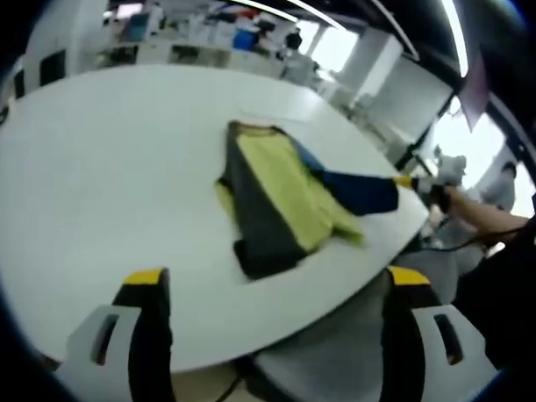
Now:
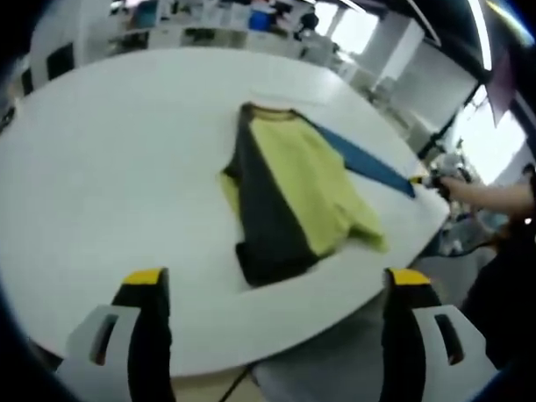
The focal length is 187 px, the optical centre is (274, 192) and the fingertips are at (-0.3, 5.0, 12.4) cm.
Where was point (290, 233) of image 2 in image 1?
[281, 233]
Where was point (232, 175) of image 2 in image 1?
[226, 185]
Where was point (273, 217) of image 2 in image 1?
[264, 219]
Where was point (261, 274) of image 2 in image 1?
[257, 268]
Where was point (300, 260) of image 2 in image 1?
[290, 256]
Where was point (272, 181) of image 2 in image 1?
[261, 189]
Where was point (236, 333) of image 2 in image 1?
[237, 324]
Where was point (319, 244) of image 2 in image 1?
[307, 242]
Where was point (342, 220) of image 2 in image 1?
[326, 221]
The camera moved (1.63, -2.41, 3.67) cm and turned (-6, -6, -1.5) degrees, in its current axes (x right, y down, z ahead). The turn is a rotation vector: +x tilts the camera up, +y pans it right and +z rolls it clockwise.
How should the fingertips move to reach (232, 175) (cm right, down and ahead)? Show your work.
Match in image 1: (226, 185)
Lens distortion: too large to triangulate
Depth ≈ 30.1 cm
Right of the camera ≈ -6.9 cm
Down from the camera ≈ -2.8 cm
From the fingertips = (right, down, depth) - fingertips = (-6.9, -2.8, 30.1) - (-0.3, 5.0, 12.4) = (-6.6, -7.8, 17.7) cm
Between the fingers? no
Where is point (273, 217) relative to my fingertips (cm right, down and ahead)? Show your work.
Match in image 1: (264, 219)
Lens distortion: small
Without the rotation = (264, 219) rotated by (6, 6, 1.5) degrees = (283, 199)
Parallax in y = 199 - 217 = -18 px
Pixels from centre = 199 - 192 = 7 px
Depth = (focal length · move down - pixels from centre · move ahead) / parallax = (187 · (-2.41) - 7 · 3.67) / (-18) = (-450.67 - 25.69) / (-18) = -476.36 / (-18) = 26.5 cm
Right of the camera = (x - centre x) · depth / focal length = (273 - 274) · 26.5 / 187 = -0.1 cm
Down from the camera = (y - centre y) · depth / focal length = (217 - 192) · 26.5 / 187 = 3.5 cm
From the fingertips = (right, down, depth) - fingertips = (-0.1, 3.5, 26.5) - (-0.3, 5.0, 12.4) = (0.2, -1.5, 14.1) cm
Between the fingers? no
